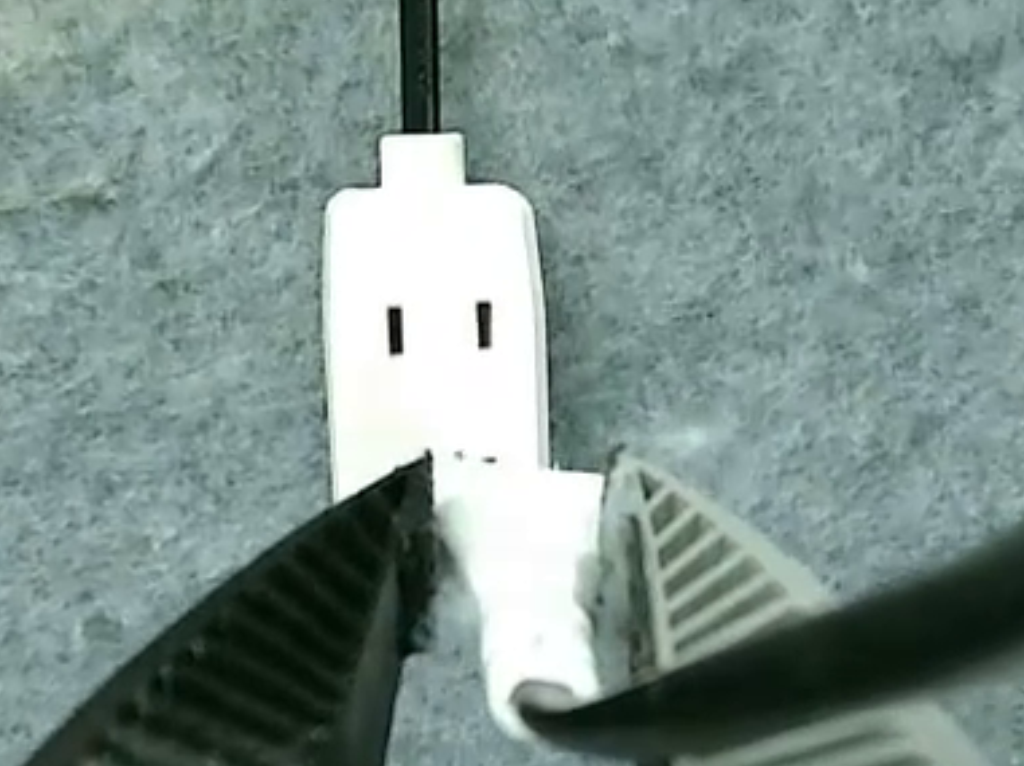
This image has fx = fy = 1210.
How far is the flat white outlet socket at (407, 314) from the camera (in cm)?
16.3
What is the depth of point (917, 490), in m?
0.20
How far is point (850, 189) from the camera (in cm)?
19.2
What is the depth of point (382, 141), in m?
0.17
